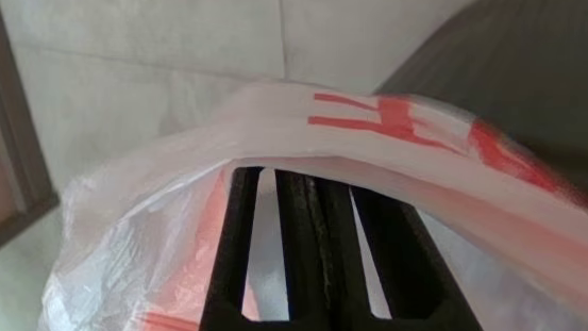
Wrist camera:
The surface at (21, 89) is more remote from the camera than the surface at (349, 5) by 0.213 m.
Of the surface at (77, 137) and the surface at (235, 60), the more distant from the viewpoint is the surface at (77, 137).
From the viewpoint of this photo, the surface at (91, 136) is 0.647 m away.
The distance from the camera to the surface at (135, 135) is 0.617 m.
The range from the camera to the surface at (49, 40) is 0.607 m.
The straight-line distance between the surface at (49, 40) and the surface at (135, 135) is 0.117 m.
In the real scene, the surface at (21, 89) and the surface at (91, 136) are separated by 0.090 m, point to point.
